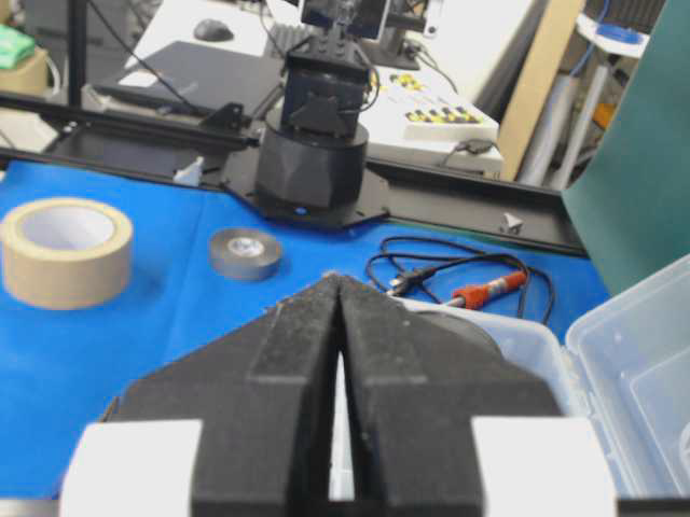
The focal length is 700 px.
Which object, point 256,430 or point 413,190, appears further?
point 413,190

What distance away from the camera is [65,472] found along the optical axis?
0.44 meters

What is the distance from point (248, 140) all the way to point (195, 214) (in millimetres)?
201

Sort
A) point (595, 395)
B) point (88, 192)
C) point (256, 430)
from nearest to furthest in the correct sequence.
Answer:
1. point (256, 430)
2. point (595, 395)
3. point (88, 192)

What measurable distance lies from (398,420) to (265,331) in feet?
0.12

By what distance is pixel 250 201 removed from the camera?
758mm

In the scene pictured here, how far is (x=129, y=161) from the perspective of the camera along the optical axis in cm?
81.8

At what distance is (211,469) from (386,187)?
2.641 feet

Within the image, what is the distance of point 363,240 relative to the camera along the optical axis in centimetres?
77.1

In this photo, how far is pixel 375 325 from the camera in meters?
0.11

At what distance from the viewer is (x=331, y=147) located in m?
0.75

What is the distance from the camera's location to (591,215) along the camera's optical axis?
863 millimetres

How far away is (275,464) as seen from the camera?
0.07m

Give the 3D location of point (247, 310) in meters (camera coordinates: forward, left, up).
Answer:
(0.620, 0.083, -0.037)

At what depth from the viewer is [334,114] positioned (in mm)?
744

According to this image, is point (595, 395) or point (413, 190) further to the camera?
point (413, 190)

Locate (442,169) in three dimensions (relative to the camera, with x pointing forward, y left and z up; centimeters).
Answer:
(95.4, -13.9, 13.5)

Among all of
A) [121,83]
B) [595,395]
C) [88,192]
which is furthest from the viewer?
[121,83]

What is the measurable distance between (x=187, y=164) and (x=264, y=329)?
0.76 metres

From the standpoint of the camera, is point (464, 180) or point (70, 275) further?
point (464, 180)

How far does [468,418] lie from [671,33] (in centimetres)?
78.7

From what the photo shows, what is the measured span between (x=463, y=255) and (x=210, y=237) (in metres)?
0.28

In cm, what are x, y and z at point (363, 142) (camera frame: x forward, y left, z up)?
(77.7, -2.6, 14.0)
